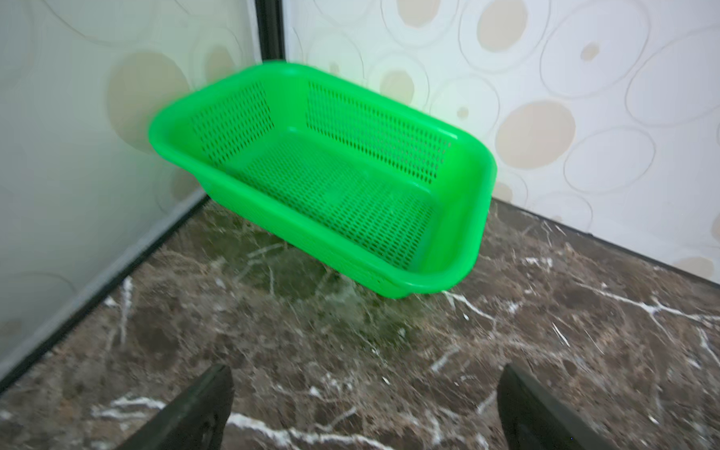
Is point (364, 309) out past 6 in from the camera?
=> yes
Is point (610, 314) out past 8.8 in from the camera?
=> yes
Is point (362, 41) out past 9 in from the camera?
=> yes
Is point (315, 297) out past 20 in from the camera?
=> no
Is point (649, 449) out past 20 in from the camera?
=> no
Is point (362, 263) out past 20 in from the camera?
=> no
